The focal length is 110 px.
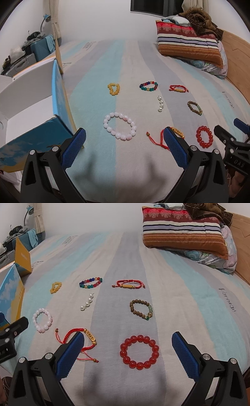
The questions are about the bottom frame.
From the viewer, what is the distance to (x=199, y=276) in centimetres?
43.3

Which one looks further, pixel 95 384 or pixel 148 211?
pixel 148 211

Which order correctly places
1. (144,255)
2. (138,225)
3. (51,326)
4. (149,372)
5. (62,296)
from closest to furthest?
(149,372) → (51,326) → (62,296) → (144,255) → (138,225)

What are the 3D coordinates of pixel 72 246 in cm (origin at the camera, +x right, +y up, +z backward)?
(-42.6, 46.6, -73.6)

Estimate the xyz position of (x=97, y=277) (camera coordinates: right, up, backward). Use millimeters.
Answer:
(-95, 93, -369)

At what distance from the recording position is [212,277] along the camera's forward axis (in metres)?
0.444

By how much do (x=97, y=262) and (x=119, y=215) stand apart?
0.868 m

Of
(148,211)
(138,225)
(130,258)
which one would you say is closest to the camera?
(130,258)

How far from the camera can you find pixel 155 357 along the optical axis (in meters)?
0.185

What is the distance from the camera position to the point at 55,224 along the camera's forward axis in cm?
89.3

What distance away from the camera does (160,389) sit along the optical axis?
14.1cm

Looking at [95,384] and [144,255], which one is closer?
[95,384]

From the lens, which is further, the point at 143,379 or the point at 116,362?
the point at 116,362

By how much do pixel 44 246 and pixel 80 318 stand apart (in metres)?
1.068

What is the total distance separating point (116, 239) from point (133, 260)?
48.0 centimetres

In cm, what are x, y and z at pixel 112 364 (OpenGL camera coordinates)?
(-2.2, -10.6, -17.5)

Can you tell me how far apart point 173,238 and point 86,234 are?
2.834ft

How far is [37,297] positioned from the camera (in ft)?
0.929

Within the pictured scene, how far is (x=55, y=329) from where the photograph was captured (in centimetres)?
21.4

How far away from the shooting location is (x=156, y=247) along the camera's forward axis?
0.745 metres

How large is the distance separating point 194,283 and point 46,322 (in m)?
0.519

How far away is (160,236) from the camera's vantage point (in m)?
0.654

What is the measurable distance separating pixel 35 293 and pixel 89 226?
42.40 inches
